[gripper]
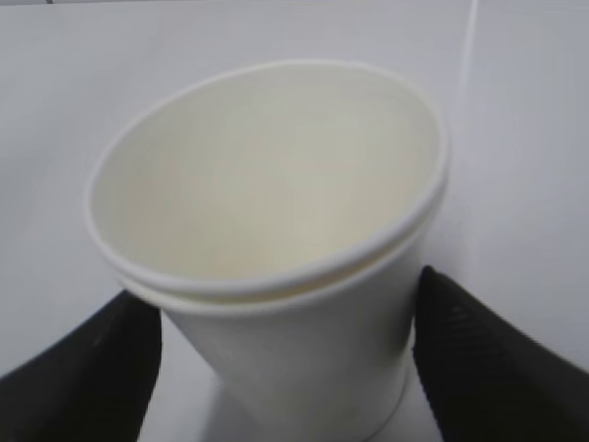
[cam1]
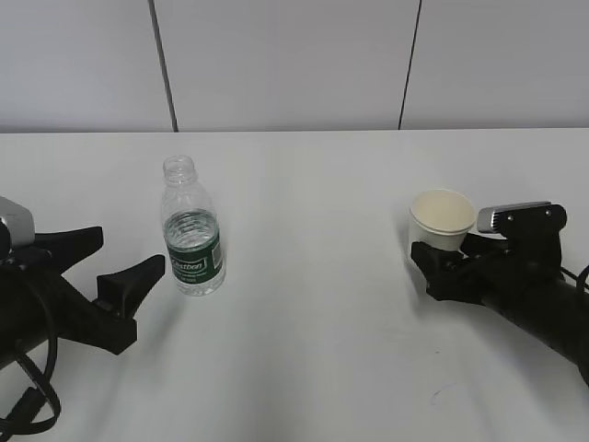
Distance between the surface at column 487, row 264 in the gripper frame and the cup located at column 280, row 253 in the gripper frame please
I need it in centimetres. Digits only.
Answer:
8.2
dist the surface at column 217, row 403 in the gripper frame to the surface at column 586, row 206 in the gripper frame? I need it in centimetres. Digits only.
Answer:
15.6
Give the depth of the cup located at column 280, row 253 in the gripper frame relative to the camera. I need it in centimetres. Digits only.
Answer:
14.4
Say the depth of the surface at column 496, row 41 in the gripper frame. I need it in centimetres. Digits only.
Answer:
29.1
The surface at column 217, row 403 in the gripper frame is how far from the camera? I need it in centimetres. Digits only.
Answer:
15.6
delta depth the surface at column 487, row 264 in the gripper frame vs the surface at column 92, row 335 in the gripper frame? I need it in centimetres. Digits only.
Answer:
8.7
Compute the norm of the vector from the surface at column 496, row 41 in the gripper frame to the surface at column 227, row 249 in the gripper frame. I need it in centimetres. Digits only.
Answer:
24.0
